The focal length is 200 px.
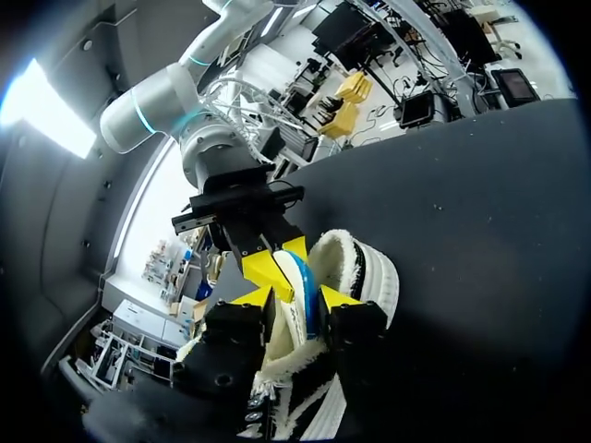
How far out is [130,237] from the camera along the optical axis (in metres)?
3.351

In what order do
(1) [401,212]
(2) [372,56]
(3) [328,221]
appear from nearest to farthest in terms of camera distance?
(1) [401,212] → (3) [328,221] → (2) [372,56]

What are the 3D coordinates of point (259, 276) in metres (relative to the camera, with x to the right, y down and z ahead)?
(-0.024, 0.038, 0.119)

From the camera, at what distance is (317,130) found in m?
2.235

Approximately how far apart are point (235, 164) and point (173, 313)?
429.3 centimetres

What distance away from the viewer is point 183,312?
9.615 ft

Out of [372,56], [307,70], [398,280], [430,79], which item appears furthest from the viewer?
[307,70]

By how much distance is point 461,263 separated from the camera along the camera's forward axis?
9.0 centimetres

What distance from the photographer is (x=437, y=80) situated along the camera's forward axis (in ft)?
2.165

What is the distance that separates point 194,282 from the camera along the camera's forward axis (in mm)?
3874

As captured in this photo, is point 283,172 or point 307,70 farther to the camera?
point 307,70

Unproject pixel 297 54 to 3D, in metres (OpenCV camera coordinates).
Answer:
(0.018, -5.078, 4.553)

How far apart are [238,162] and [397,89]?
217.4 cm

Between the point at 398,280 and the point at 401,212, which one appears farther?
the point at 401,212

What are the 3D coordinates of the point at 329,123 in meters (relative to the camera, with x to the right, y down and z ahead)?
(0.361, -1.063, 2.013)

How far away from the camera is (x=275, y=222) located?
156 mm

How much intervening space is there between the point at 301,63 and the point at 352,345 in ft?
22.424

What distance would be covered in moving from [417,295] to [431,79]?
1.117 metres

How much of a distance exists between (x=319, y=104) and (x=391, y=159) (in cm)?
245.1

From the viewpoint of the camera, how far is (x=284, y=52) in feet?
14.719

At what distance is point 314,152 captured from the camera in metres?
1.726

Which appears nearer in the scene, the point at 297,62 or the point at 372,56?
the point at 372,56

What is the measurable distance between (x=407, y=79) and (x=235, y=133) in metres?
1.161
